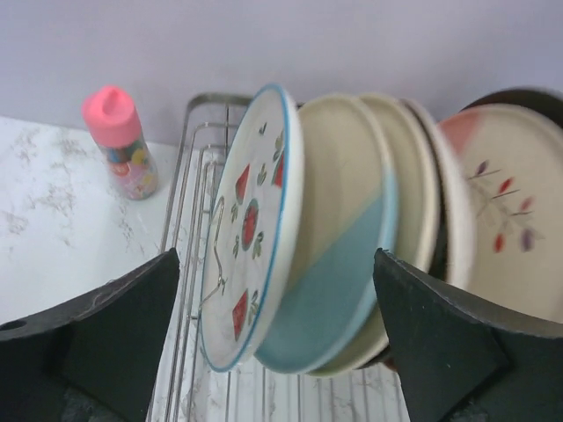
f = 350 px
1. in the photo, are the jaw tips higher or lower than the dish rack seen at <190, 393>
In the photo, the jaw tips appear higher than the dish rack seen at <190, 393>.
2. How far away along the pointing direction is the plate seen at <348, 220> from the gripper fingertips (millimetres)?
52 millimetres or so.
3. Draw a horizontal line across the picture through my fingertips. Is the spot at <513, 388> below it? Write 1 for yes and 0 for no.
1.
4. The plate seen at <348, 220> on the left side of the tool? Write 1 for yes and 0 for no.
0
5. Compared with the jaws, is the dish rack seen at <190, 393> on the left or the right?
Looks like left.
